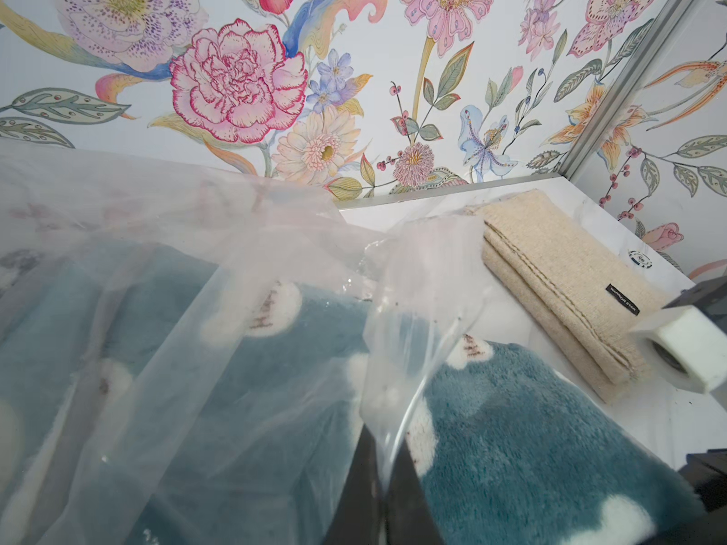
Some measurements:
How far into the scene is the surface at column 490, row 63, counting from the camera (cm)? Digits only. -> 48.4
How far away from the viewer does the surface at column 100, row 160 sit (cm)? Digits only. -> 36.9
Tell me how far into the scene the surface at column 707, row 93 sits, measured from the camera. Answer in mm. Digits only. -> 504
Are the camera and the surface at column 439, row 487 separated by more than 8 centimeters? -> Yes
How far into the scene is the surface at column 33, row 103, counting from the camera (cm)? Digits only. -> 32.2
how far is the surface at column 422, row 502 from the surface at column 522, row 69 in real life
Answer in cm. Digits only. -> 64.9
